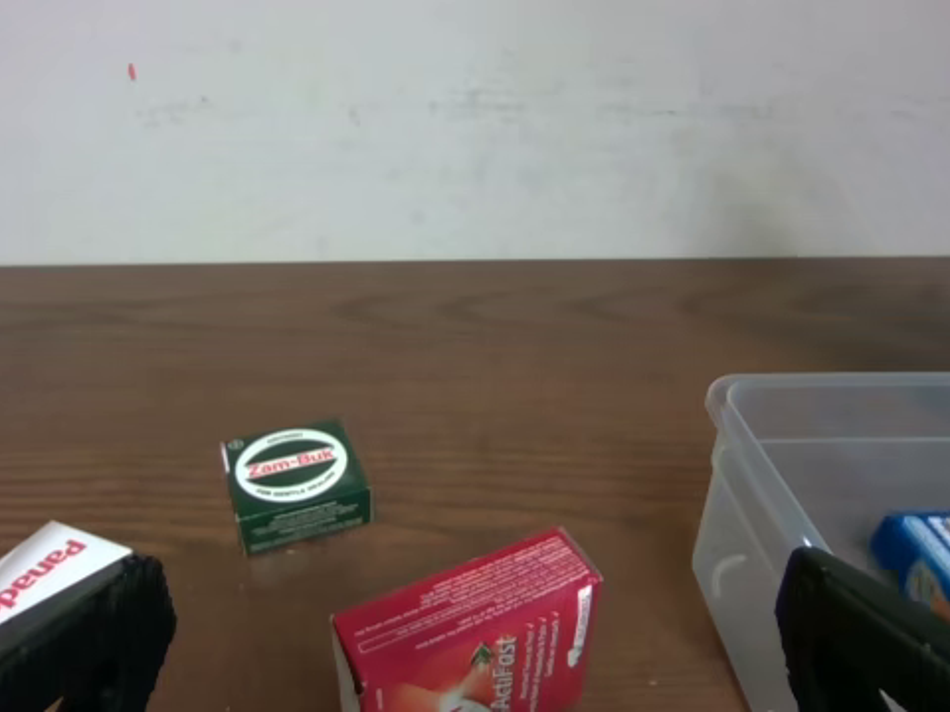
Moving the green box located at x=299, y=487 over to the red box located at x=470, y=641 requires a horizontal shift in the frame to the right.
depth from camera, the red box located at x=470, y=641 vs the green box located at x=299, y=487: closer
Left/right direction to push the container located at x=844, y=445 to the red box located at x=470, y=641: left.
